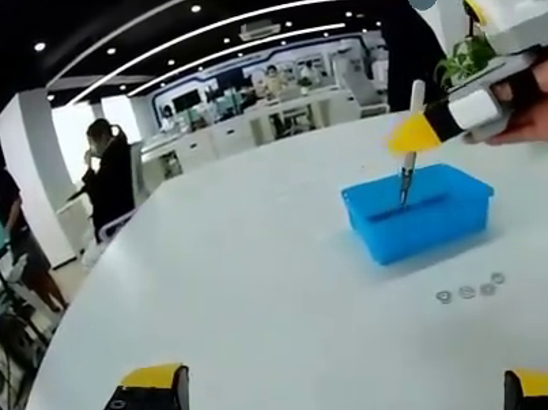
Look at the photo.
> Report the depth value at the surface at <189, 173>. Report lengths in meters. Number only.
1.1
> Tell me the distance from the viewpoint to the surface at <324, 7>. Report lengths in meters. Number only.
4.3
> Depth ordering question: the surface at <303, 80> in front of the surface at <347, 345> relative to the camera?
no
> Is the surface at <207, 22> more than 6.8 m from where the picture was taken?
no
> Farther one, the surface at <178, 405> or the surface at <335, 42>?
surface at <335, 42>
